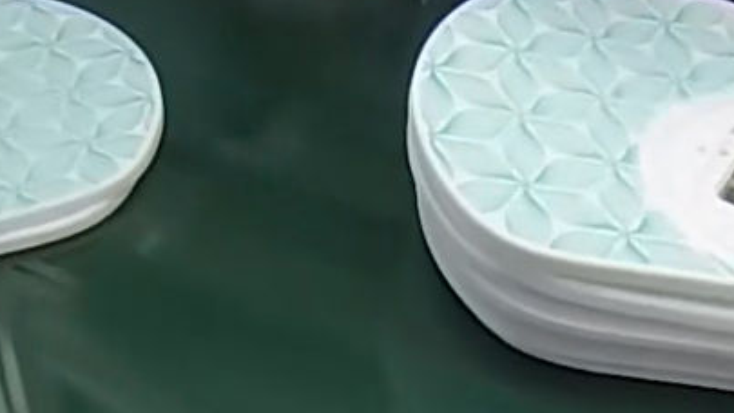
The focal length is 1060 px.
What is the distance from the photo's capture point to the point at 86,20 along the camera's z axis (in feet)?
1.626

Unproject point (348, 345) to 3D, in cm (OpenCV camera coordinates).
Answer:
(-1.6, 12.3, 94.9)

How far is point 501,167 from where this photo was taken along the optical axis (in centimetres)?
36.1

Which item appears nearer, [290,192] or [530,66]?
[530,66]

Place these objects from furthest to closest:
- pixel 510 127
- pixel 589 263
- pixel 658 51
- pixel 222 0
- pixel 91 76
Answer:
pixel 222 0 → pixel 91 76 → pixel 658 51 → pixel 510 127 → pixel 589 263

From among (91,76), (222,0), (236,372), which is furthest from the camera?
(236,372)

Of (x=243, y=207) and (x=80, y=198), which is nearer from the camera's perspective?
(x=80, y=198)

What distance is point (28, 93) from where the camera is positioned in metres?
0.461

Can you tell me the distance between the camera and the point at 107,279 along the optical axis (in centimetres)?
82.3

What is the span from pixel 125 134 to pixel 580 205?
0.636 ft

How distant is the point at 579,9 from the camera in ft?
1.427

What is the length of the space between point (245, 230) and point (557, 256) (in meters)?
0.590

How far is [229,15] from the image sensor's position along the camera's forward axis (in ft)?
2.120

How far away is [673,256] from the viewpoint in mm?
340

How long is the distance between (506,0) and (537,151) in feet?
0.287

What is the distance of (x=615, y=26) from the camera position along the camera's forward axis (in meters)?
0.432

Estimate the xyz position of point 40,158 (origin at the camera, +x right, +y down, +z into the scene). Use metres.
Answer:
(-0.132, -0.019, 0.430)

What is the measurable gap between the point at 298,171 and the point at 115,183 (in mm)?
496

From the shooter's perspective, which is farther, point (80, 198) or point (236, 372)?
point (236, 372)

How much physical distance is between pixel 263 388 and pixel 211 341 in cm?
6.4

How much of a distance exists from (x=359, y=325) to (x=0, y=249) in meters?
0.570

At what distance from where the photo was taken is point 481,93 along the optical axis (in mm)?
388

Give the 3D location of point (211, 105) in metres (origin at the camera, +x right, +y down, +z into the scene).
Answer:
(-0.103, -0.067, 0.703)
